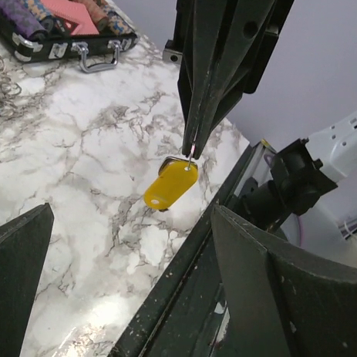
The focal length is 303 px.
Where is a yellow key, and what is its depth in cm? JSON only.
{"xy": [170, 185], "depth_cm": 20.2}
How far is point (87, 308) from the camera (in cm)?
27.3
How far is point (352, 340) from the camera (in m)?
0.06
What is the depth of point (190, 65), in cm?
21.3
